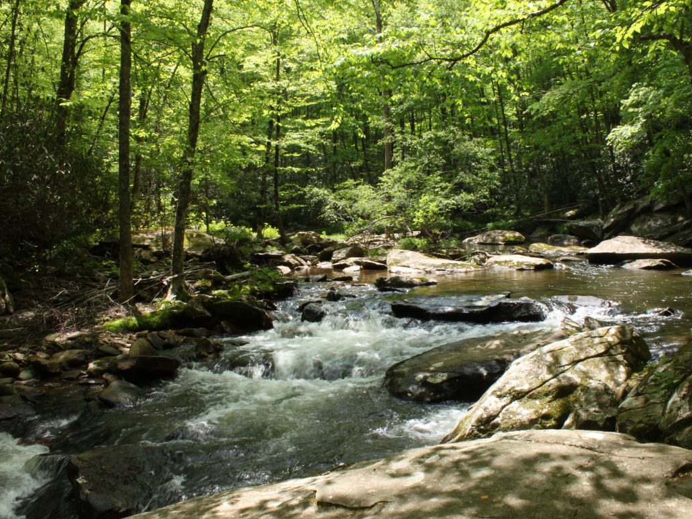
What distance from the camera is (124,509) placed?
12.0ft

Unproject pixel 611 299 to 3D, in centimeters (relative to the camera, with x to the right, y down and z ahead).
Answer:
(601, 91, 938)

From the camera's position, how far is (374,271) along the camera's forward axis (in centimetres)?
1675

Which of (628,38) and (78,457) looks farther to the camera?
(628,38)

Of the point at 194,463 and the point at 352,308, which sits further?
the point at 352,308

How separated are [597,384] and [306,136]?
629 inches

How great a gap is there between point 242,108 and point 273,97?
3041 mm

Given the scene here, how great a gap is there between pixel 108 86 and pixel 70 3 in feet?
9.33

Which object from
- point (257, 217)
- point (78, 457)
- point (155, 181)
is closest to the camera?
point (78, 457)

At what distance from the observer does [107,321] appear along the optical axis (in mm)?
8407

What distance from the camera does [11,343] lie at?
7151 millimetres

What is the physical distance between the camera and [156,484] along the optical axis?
4.10 meters

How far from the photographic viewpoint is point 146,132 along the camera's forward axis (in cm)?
1097

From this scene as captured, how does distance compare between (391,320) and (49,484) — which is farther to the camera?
(391,320)

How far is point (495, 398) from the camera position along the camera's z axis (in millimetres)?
4220

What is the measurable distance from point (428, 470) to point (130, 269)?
8.30 metres

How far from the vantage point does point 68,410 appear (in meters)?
5.62

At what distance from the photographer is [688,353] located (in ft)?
10.8

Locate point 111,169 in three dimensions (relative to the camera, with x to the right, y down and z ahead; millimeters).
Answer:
(-7997, -3092, 14768)

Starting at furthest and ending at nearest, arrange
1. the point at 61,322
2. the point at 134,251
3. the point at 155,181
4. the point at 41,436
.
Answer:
1. the point at 155,181
2. the point at 134,251
3. the point at 61,322
4. the point at 41,436

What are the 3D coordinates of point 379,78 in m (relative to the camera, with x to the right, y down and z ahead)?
(0.53, -2.86, 6.66)

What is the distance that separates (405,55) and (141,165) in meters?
11.0

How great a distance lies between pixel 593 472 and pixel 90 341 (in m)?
7.96
